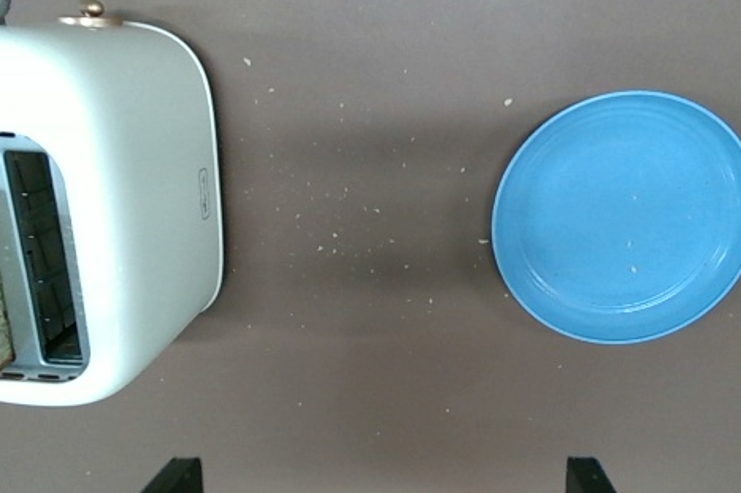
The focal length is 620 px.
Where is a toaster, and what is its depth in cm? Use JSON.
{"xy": [76, 116], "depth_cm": 31.3}
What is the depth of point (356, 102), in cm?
46.4
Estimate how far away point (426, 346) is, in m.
0.528
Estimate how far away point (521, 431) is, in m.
0.550
